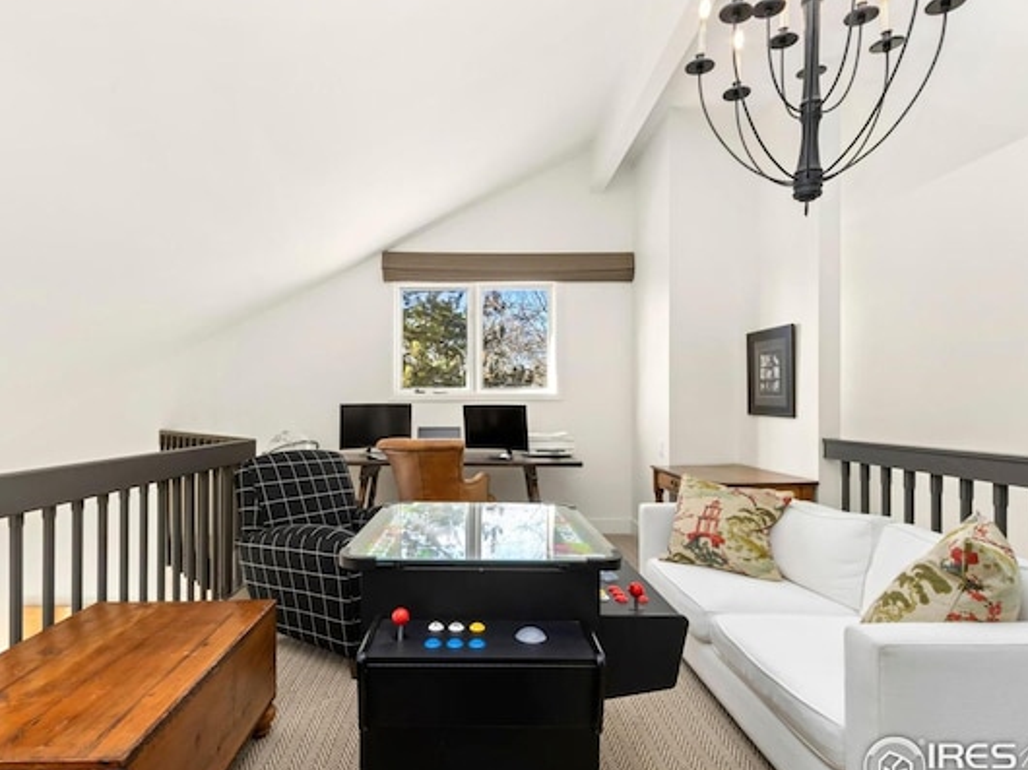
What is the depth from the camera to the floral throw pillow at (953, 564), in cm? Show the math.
Edges: (864, 609), (1020, 609)
Actual span parallel to the image plane ~ 38.2 cm
Span in the image = 1020 - 864 = 156 px
Focal length ~ 610 px
Distance from the camera = focal length * actual span / span in the image = 610 * 38.2 / 156 = 149.4 cm
